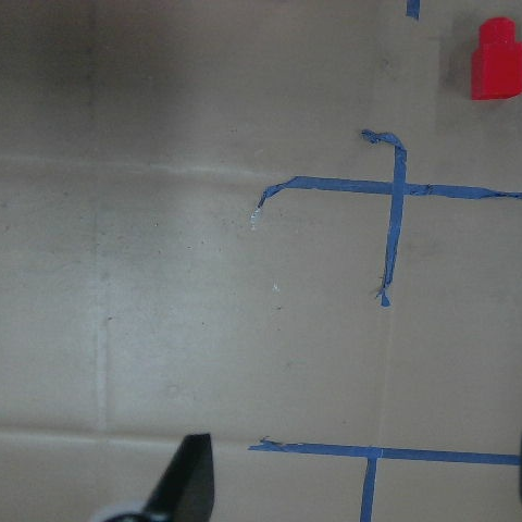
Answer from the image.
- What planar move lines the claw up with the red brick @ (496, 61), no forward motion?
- right 11.5cm, up 18.2cm
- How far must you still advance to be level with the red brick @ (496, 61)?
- 24.2cm
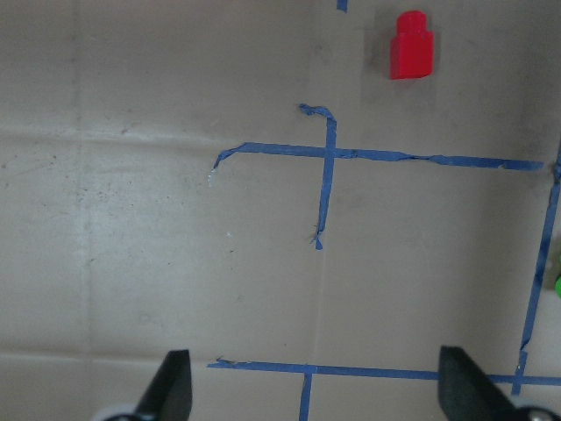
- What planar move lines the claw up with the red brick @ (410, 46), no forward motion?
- right 10.4cm, up 18.3cm
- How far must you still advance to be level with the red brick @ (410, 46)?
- 23.1cm
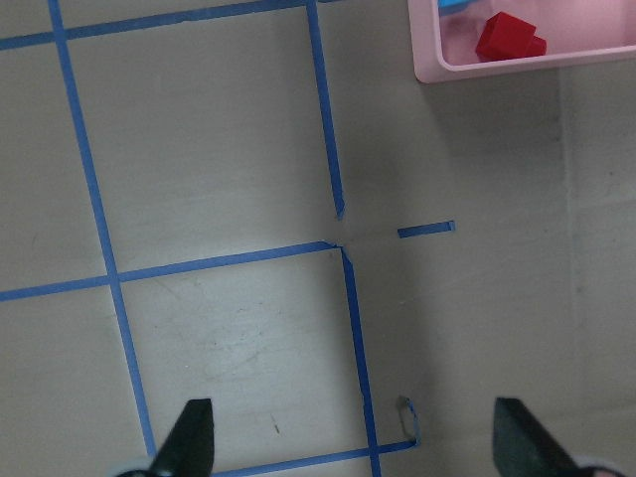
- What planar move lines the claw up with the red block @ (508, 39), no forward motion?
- right 15.9cm, up 21.2cm
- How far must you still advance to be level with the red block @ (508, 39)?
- 29.2cm
